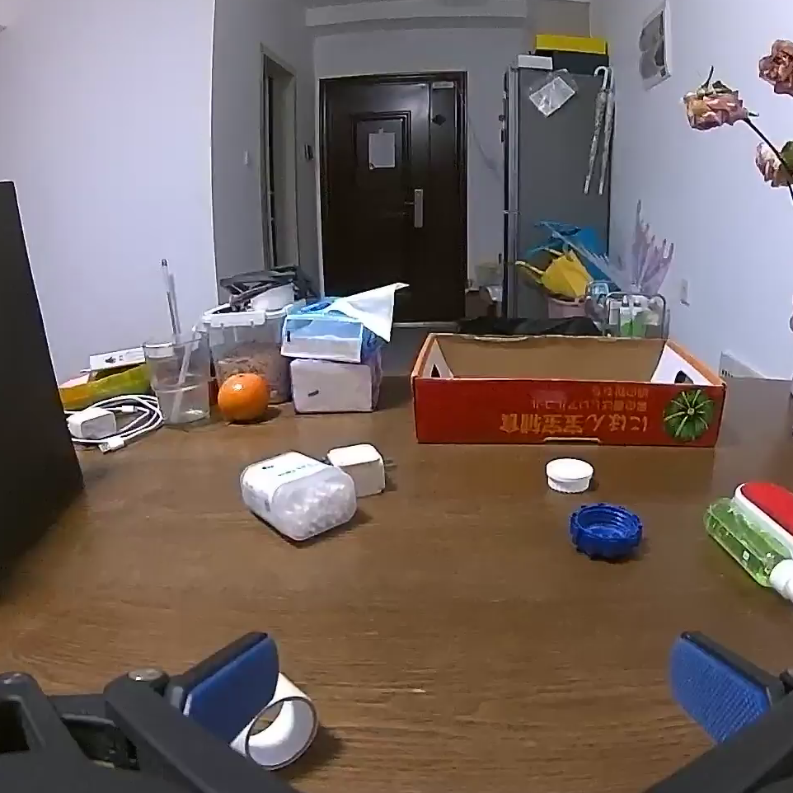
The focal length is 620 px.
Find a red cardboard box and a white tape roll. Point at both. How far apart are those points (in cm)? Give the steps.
Red cardboard box: at (613, 391), depth ≈ 60.7 cm
White tape roll: at (274, 744), depth ≈ 26.1 cm
Difference in the image plane ≈ 31.7 cm
Depth difference = 60.7 − 26.1 = 34.6 cm
Distance = √(difference in the image plane² + depth difference²) = √(31.7² + 34.6²) = 46.9 cm
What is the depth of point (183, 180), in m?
2.432
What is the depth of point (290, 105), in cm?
362.2
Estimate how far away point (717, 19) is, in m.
1.422
